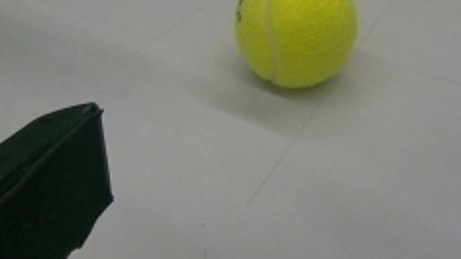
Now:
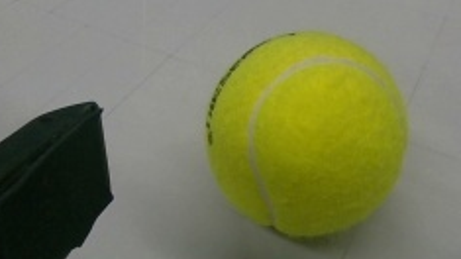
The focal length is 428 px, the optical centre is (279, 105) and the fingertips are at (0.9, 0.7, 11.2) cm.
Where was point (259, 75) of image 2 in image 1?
out of view
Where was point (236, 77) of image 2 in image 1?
out of view
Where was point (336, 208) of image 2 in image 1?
[313, 51]
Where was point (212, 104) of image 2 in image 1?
[241, 0]
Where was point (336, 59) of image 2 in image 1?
out of view
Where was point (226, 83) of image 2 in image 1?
out of view
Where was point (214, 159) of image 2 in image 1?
[241, 29]
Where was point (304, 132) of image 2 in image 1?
[295, 1]
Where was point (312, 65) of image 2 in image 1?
out of view
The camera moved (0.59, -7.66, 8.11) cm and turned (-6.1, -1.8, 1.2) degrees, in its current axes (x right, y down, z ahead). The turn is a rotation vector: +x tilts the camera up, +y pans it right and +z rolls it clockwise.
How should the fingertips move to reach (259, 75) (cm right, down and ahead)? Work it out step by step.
Match in image 1: out of view, so can't triangulate
Depth: about 12.0 cm
Right of the camera = (x - centre x) * depth / focal length = (259 - 279) * 12.0 / 428 = -0.6 cm
Down from the camera = (y - centre y) * depth / focal length = (75 - 105) * 12.0 / 428 = -0.8 cm
Offset = (right, down, depth) - fingertips = (-0.6, -0.8, 12.0) - (0.9, 0.7, 11.2) = (-1.5, -1.5, 0.8) cm
Between the fingers? maybe
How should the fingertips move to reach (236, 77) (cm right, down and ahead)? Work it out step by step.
Match in image 1: out of view, so can't triangulate
Depth: about 12.6 cm
Right of the camera = (x - centre x) * depth / focal length = (236 - 279) * 12.6 / 428 = -1.3 cm
Down from the camera = (y - centre y) * depth / focal length = (77 - 105) * 12.6 / 428 = -0.8 cm
Offset = (right, down, depth) - fingertips = (-1.3, -0.8, 12.6) - (0.9, 0.7, 11.2) = (-2.2, -1.5, 1.4) cm
Between the fingers? no
